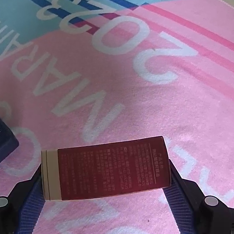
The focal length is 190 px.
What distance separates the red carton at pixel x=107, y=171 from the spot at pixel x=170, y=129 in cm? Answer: 8.8 cm
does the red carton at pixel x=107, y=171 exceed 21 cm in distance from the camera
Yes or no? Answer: No
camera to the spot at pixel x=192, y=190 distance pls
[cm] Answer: 8.4 cm
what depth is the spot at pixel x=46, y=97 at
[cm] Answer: 18.1 cm
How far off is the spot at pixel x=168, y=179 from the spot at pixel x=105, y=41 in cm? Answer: 16.7 cm
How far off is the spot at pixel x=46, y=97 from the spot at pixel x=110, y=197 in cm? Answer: 11.2 cm
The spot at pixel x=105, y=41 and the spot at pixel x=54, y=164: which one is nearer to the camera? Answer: The spot at pixel x=54, y=164
